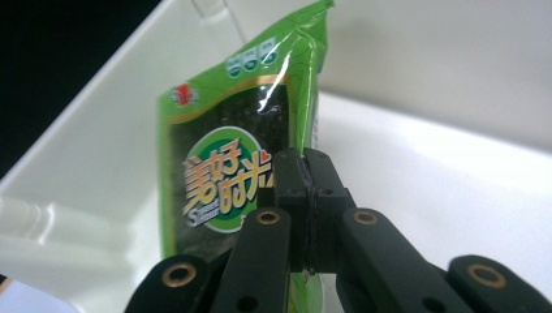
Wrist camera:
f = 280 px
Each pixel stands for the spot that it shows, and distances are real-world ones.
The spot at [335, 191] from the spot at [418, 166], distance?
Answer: That's roughly 3.7 inches.
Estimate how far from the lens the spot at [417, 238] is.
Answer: Looks like 5.4 inches.
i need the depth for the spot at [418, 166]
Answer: The camera is 6.0 inches from the spot at [418, 166].
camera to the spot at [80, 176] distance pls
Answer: Looks like 6.5 inches.
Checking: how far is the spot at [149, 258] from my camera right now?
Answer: 7.2 inches, roughly.
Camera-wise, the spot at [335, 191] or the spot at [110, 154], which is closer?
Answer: The spot at [335, 191] sits closer.
